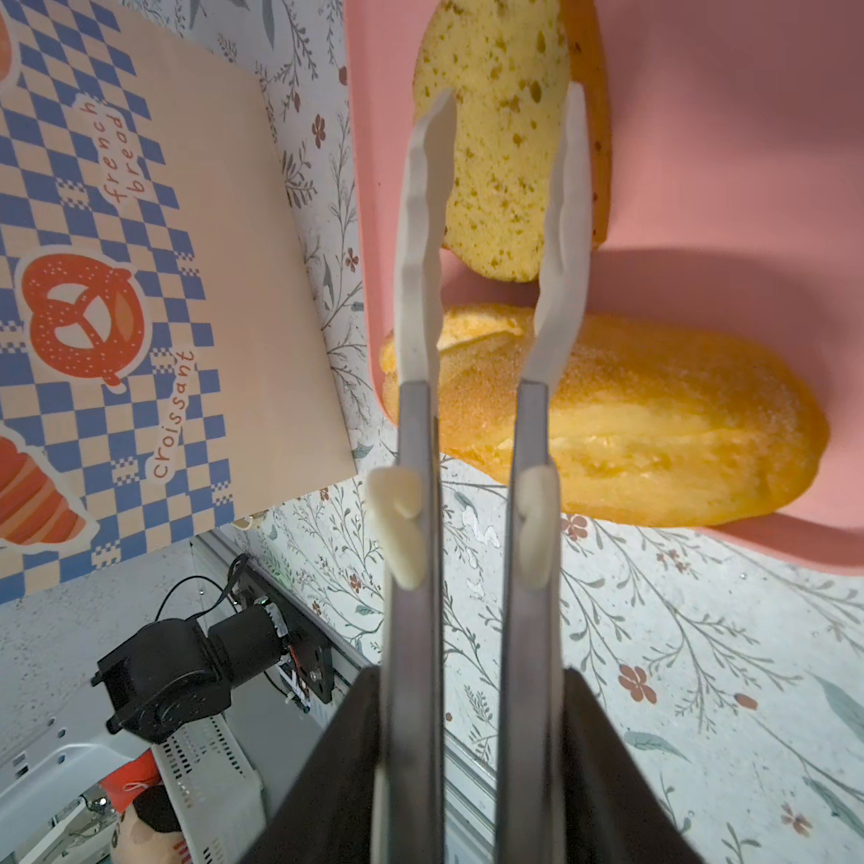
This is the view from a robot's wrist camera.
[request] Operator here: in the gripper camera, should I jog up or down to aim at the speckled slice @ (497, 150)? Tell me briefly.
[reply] In the picture, up.
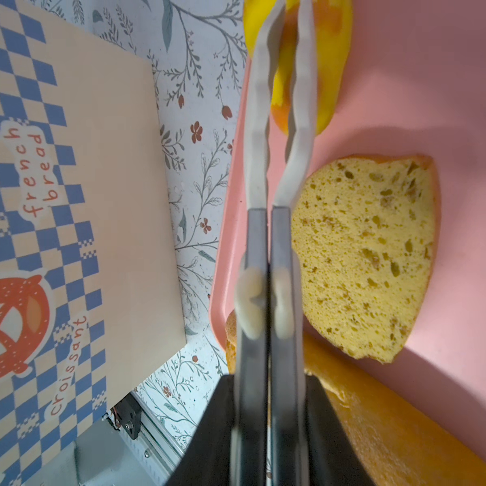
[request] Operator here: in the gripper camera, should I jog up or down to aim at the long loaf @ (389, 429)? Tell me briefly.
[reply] In the picture, down.
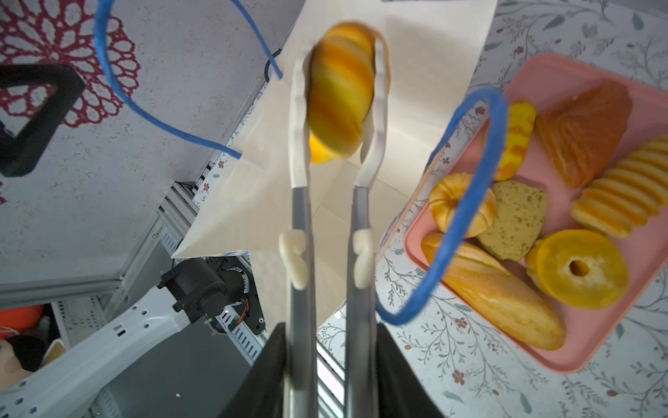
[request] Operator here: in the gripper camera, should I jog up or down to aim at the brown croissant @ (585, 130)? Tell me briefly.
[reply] In the picture, up.
